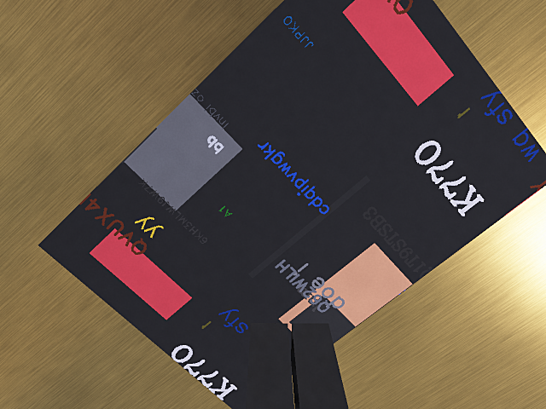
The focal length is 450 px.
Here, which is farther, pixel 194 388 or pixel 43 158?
pixel 194 388

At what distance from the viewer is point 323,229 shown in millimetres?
225

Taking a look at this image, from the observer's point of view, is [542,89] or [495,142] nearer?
[495,142]

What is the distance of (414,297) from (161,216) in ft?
0.52

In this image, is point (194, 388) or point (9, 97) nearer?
point (9, 97)

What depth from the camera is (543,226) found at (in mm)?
261

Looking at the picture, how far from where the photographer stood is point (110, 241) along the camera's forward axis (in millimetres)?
227

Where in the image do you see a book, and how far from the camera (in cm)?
(302,183), 21.7 cm

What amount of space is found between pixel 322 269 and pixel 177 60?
130mm

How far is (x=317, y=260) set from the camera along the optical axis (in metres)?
0.23

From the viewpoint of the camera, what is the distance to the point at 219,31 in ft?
0.75

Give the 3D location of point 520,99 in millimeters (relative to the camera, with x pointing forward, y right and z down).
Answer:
(238, 130, -55)

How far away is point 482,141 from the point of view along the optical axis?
210 mm

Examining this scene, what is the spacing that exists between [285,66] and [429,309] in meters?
0.17

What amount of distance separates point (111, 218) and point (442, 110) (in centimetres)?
16.5

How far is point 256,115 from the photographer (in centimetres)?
20.6

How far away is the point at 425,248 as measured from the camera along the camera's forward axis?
228 mm

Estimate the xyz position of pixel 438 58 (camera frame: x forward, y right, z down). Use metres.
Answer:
(0.198, 0.072, -0.064)
